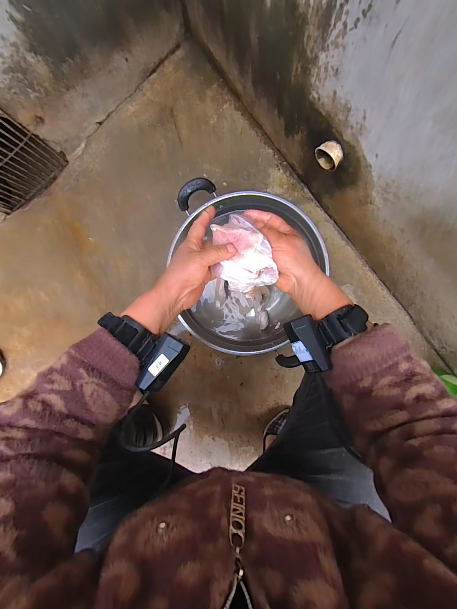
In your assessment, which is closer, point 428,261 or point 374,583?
point 374,583

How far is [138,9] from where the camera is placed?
52.3cm

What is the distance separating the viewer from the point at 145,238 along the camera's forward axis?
689 millimetres

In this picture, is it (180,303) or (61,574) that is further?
(180,303)

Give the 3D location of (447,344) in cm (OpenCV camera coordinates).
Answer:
(46.4, 8.6, 54.6)

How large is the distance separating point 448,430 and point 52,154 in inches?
36.52

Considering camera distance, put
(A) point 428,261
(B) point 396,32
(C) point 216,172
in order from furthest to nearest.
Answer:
(C) point 216,172 → (A) point 428,261 → (B) point 396,32

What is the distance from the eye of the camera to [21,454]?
21.7 cm

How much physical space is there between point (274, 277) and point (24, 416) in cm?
31.0

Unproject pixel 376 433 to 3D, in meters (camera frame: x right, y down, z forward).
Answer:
(0.157, 0.137, 0.273)

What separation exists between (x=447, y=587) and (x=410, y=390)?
0.16 meters

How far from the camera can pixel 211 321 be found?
643mm

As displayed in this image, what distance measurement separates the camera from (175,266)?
12.57 inches

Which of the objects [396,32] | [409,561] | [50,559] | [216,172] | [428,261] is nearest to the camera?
[409,561]

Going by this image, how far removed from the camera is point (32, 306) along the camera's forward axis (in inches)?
28.06

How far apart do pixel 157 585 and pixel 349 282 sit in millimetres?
618

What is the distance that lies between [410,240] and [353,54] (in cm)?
28.3

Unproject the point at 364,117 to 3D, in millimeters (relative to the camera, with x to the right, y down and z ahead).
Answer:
(188, -259, 355)

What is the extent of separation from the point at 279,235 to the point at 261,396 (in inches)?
17.80

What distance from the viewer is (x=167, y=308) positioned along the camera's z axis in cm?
31.8

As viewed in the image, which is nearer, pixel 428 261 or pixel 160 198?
pixel 428 261

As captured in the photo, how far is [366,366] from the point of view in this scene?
282 mm

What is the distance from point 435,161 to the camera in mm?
313
